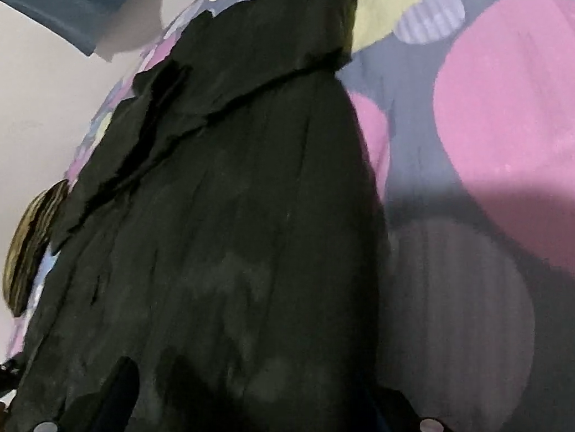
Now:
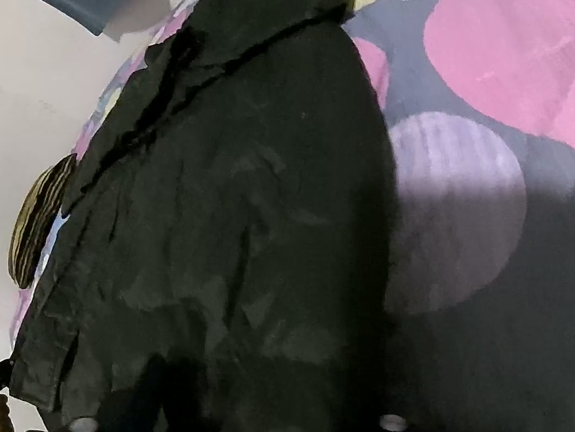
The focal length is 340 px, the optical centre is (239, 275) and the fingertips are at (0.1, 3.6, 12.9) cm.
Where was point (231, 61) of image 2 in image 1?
[212, 113]
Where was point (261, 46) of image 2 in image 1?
[245, 98]
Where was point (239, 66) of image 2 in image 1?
[222, 118]
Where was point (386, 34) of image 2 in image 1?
[389, 91]
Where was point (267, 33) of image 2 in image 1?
[252, 83]
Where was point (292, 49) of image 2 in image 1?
[279, 106]
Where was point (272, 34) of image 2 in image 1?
[257, 84]
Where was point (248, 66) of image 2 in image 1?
[231, 120]
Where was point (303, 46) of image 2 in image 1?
[291, 103]
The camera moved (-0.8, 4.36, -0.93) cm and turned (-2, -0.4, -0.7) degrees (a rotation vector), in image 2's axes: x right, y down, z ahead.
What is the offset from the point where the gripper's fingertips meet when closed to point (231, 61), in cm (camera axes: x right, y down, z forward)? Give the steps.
Match in image 1: (212, 113)
Lens distortion: too large to triangulate
Estimated depth: about 22.5 cm
Right of the camera: about -0.6 cm
Down from the camera: about -16.5 cm
From the fingertips = (right, down, depth) - fingertips = (-0.6, -16.5, 22.5) - (0.1, 3.6, 12.9) = (-0.7, -20.1, 9.6) cm
Between the fingers? no
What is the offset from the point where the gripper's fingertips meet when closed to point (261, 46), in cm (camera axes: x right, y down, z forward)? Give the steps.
Match in image 1: (245, 98)
Lens distortion: too large to triangulate
Estimated depth: about 20.3 cm
Right of the camera: about 1.6 cm
Down from the camera: about -16.4 cm
From the fingertips = (right, down, depth) - fingertips = (1.6, -16.4, 20.3) - (0.1, 3.6, 12.9) = (1.5, -20.0, 7.4) cm
Between the fingers? no
